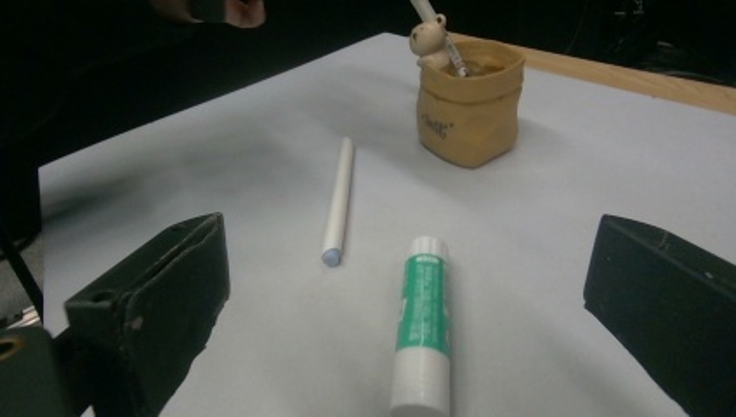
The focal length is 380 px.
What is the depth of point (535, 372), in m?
0.177
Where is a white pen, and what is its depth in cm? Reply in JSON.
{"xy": [341, 193], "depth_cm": 28.8}
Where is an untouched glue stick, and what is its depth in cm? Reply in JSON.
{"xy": [420, 390], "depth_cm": 15.5}
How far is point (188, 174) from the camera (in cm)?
36.2
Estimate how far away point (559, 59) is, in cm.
48.0
